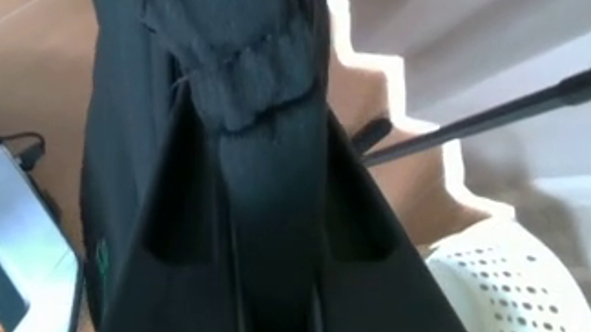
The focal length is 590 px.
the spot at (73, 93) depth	118.6cm
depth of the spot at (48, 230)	86.9cm
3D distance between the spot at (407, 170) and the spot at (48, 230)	87.0cm
